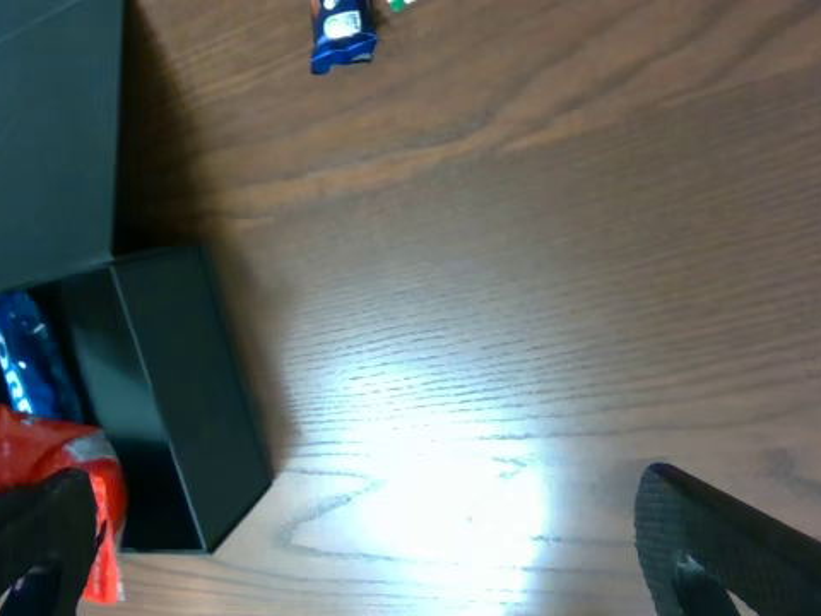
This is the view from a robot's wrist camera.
By how much should the gripper move forward to bring its tips level with the blue Oreo pack at 33,370? I need it in inches.
approximately 10.7 inches
How far should you strafe to line up with the blue Oreo pack at 33,370? I need it in inches.
left 9.3 inches
If the gripper were to line up with the lid, would it shift left or right?
left
If the hand keeps moving straight where it points, how far until the fingertips are level with the lid? I need it in inches.
approximately 10.1 inches
